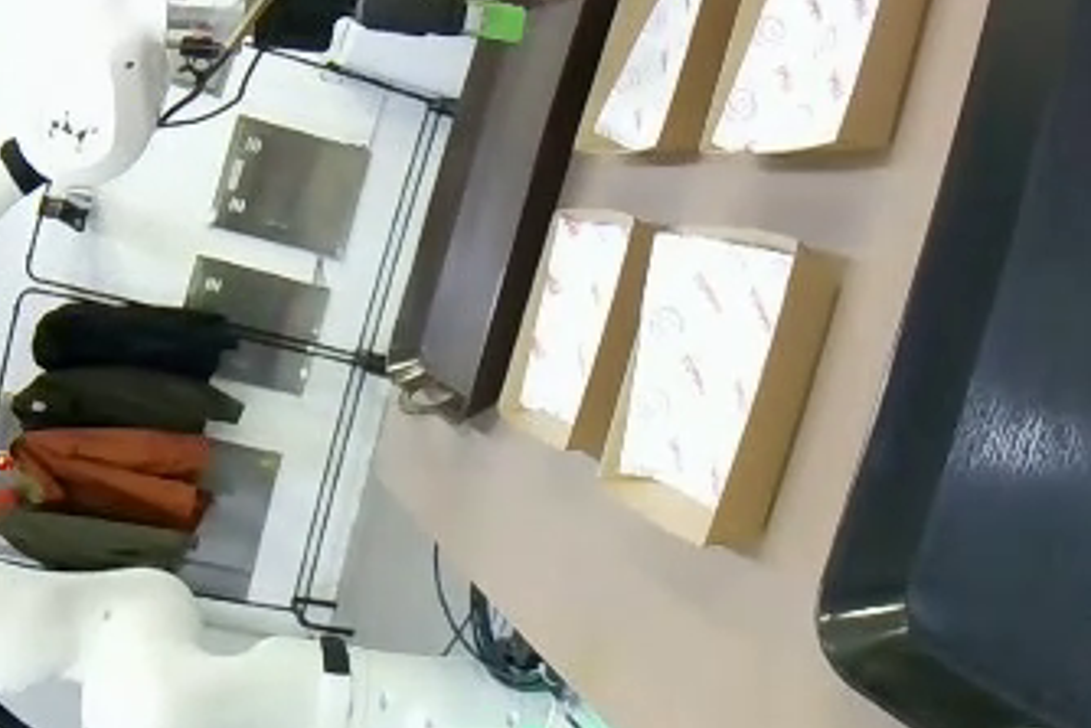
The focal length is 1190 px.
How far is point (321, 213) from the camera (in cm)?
411.7
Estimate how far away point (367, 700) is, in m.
1.027
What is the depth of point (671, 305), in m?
0.612
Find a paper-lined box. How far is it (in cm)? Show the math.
Pixel: (569, 370)
Endpoints: (547, 443), (611, 214)
Span in pixels = √((611 − 547)² + (443 − 214)²) = 238 px
True span ≈ 14.8 cm
Depth = focal length × true span / span in pixels = 1190 × 14.8 / 238 = 74.0 cm
